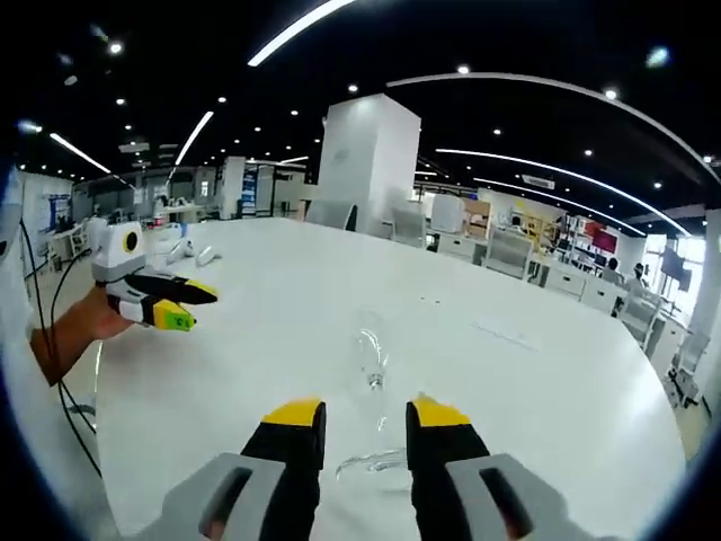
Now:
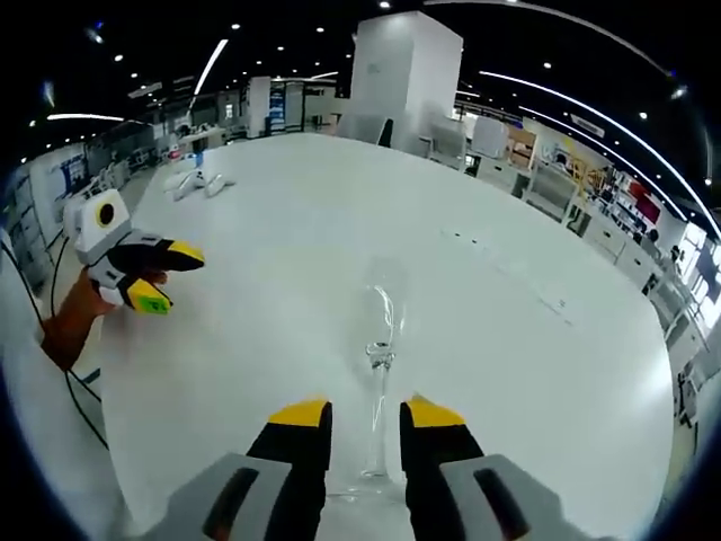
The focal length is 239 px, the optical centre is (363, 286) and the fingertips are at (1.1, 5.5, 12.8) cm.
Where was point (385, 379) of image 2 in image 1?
[377, 398]
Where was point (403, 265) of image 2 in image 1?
[382, 321]
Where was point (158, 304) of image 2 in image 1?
[182, 321]
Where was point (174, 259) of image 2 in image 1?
[190, 292]
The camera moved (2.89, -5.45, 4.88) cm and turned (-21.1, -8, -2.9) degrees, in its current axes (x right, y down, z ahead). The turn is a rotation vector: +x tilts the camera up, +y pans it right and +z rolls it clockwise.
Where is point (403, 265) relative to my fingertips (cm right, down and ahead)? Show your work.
Match in image 1: (382, 321)
Lens distortion: small
With the camera's turn undone = (382, 321) rotated by (21.1, 8, 2.9) degrees = (417, 233)
Disparity in y = 233 - 265 = -32 px
Pixels from centre = 233 - 286 = -53 px
Depth = (focal length × move down - pixels from centre × move ahead) / disparity = (239 × (-5.45) - (-53) × 4.88) / (-32) = (-1302.55 - (-258.64)) / (-32) = -1043.91 / (-32) = 32.6 cm
Right of the camera ≈ 5.6 cm
Down from the camera ≈ -3.0 cm
Offset = (right, down, depth) - fingertips = (5.6, -3.0, 32.6) - (1.1, 5.5, 12.8) = (4.5, -8.5, 19.8) cm
If I closed now, would that point be between the fingertips? no
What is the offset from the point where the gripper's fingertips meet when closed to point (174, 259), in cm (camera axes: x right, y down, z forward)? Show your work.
Match in image 1: (190, 292)
Lens distortion: too large to triangulate
Depth by eye ≈ 19.9 cm
Right of the camera ≈ -20.5 cm
Down from the camera ≈ -3.0 cm
Offset = (right, down, depth) - fingertips = (-20.5, -3.0, 19.9) - (1.1, 5.5, 12.8) = (-21.6, -8.5, 7.1) cm
If I closed now, would that point be between the fingertips? no
